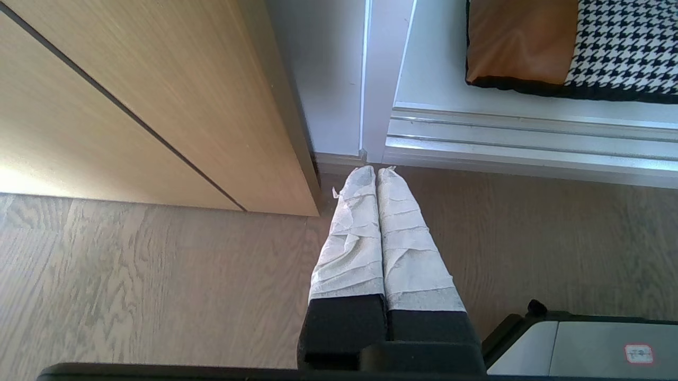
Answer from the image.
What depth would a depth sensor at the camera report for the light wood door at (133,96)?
308mm
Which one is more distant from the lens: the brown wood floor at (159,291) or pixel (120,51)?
the brown wood floor at (159,291)
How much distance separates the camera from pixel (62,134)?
400mm
